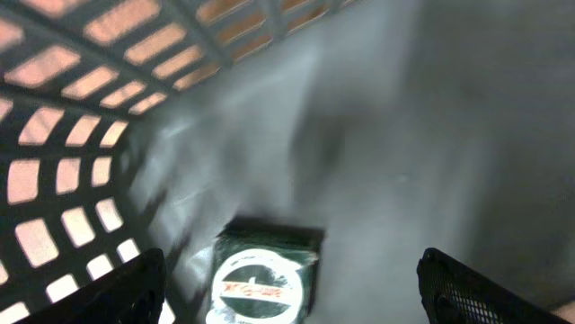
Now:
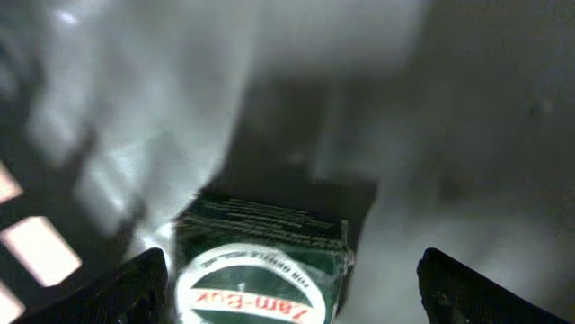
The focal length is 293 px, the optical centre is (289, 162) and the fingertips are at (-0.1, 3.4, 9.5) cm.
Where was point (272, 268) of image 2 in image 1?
[270, 265]
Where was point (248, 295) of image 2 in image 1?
[255, 285]
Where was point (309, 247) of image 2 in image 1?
[292, 249]
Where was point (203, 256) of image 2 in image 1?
[231, 259]
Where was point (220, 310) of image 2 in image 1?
[238, 297]
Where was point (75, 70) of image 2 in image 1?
[162, 157]
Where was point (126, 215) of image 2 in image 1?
[176, 243]
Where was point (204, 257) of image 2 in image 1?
[231, 260]
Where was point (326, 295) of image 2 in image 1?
[302, 280]
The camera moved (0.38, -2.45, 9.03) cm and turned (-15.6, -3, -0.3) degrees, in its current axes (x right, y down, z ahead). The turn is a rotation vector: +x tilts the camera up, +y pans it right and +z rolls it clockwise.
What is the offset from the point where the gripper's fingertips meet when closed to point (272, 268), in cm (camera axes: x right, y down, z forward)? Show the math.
Same point in image 1: (270, 265)
Lens distortion: small
Corrected for the turn = (270, 265) rotated by (15.6, 3, 0.3) degrees = (286, 181)
Parallax in y = 181 - 268 = -87 px
Pixels from centre = 181 - 162 = 19 px
Depth = (focal length × move down - pixels from centre × move ahead) / parallax = (293 × (-2.45) - 19 × 9.03) / (-87) = (-717.85 - 171.57) / (-87) = -889.42 / (-87) = 10.2 cm
Right of the camera = (x - centre x) × depth / focal length = (272 - 289) × 10.2 / 293 = -0.6 cm
Down from the camera = (y - centre y) × depth / focal length = (268 - 162) × 10.2 / 293 = 3.7 cm
From the fingertips = (right, down, depth) - fingertips = (-0.6, 3.7, 10.2) - (-0.1, 3.4, 9.5) = (-0.5, 0.3, 0.7) cm
Between the fingers? yes
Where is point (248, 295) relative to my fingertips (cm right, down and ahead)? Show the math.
Same point in image 1: (255, 285)
Lens distortion: small
Corrected for the turn = (255, 285) rotated by (15.6, 3, 0.3) degrees = (272, 198)
Parallax in y = 198 - 295 = -97 px
Pixels from centre = 198 - 162 = 36 px
Depth = (focal length × move down - pixels from centre × move ahead) / parallax = (293 × (-2.45) - 36 × 9.03) / (-97) = (-717.85 - 325.08) / (-97) = -1042.93 / (-97) = 10.8 cm
Right of the camera = (x - centre x) × depth / focal length = (248 - 289) × 10.8 / 293 = -1.5 cm
Down from the camera = (y - centre y) × depth / focal length = (295 - 162) × 10.8 / 293 = 4.9 cm
From the fingertips = (right, down, depth) - fingertips = (-1.5, 4.9, 10.8) - (-0.1, 3.4, 9.5) = (-1.4, 1.5, 1.3) cm
Between the fingers? no
